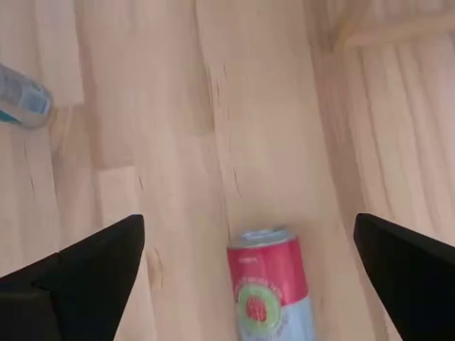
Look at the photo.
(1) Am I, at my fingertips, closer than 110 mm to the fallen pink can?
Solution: No.
